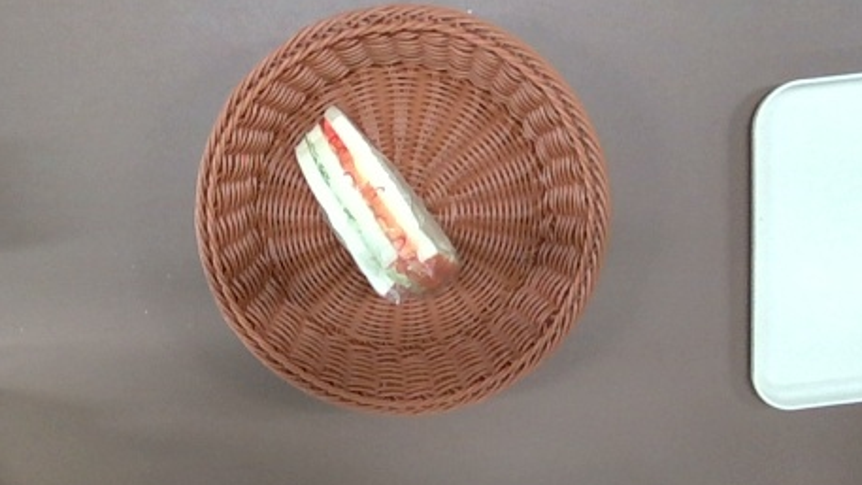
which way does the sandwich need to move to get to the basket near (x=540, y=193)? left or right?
Right.
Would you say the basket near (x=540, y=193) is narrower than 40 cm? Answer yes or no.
Yes.
